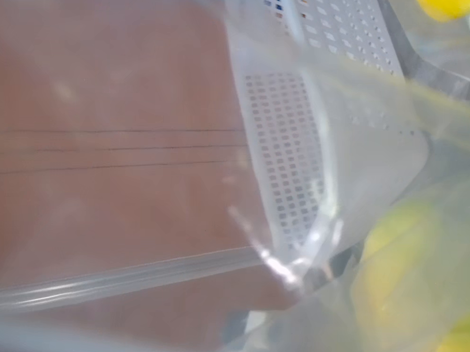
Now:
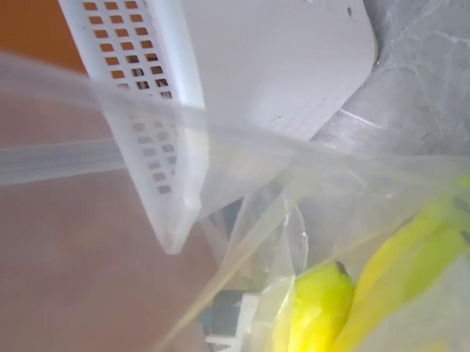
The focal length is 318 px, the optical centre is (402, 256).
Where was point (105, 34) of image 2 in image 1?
[275, 187]
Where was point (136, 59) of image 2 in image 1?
[289, 200]
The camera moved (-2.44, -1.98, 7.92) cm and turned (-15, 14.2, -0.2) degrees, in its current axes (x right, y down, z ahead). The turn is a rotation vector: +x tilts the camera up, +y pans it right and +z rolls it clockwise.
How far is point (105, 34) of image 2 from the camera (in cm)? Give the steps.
Match in image 1: (275, 187)
Lens distortion: small, but non-square pixels can throw off triangulation
Depth by eye ≈ 26.2 cm
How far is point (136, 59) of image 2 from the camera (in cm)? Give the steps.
Match in image 1: (289, 200)
Lens distortion: small, but non-square pixels can throw off triangulation
Depth by eye ≈ 27.2 cm
